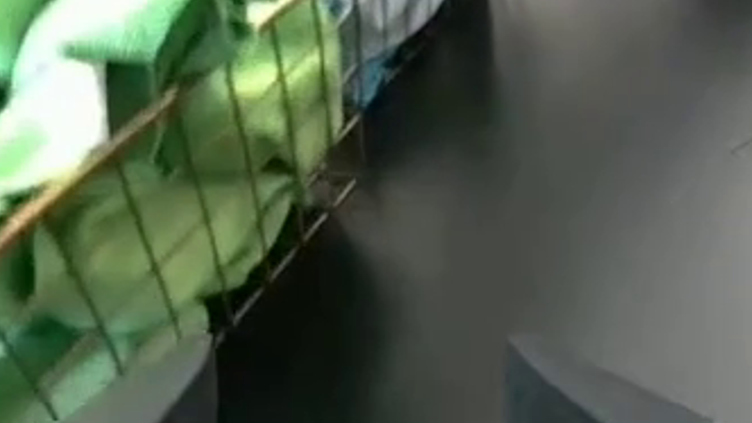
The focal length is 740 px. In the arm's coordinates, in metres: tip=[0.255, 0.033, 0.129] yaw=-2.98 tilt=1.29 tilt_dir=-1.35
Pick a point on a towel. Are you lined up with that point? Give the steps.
Towel: at (32, 37)
Where the gripper would land if lowered vertically: below the picture
Gap right in the picture ≈ -0.080 m
Gap up in the picture ≈ 0.122 m
Picture right, in the arm's axes = (cos(yaw), sin(yaw)) = (cos(-2.98), sin(-2.98)) = (-0.987, -0.161)
Picture up, in the arm's axes = (-sin(yaw), cos(yaw)) = (0.161, -0.987)
Move = gap right × picture right + gap up × picture up = -0.080 × (-0.987, -0.161) + 0.122 × (0.161, -0.987) = (0.099, -0.108) m
New position = tip + move = (0.255, 0.033) + (0.099, -0.108) = (0.354, -0.075) m
Length of the move = √(0.099² + (-0.108)²) = 0.147 m
Lined up (within 0.02 m)? 0.147 ≥ 0.02, so no
